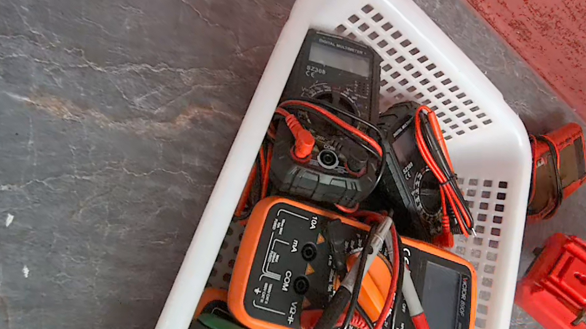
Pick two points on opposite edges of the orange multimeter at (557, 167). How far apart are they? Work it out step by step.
Real span ≈ 10.5 cm
Edges: (556, 210), (559, 128)
Span in pixels = √((559 − 556)² + (210 − 128)²) = 82 px
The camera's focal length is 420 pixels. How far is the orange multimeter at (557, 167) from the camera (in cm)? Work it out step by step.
Distance from the camera = focal length × real span ÷ span in pixels = 420 × 10.5 ÷ 82 = 53.8 cm
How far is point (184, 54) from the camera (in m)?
0.300
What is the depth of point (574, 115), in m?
0.684
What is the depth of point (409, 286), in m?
0.266
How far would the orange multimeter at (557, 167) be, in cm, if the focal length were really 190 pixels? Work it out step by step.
Distance from the camera = focal length × real span ÷ span in pixels = 190 × 10.5 ÷ 82 = 24.3 cm
